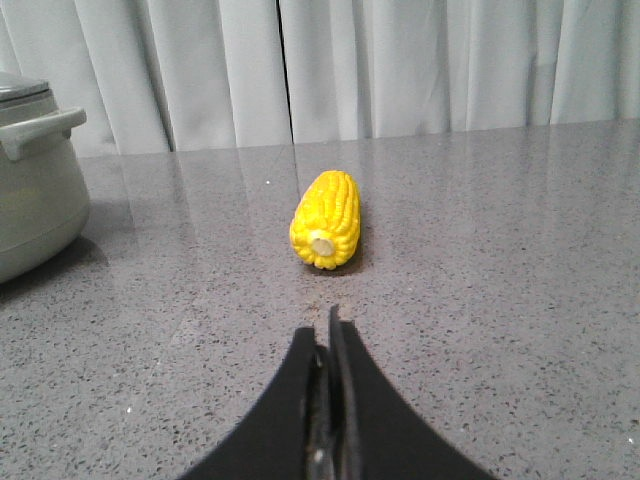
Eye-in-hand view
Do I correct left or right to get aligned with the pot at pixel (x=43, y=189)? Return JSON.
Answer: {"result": "left"}
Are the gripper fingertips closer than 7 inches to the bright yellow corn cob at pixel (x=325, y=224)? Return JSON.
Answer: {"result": false}
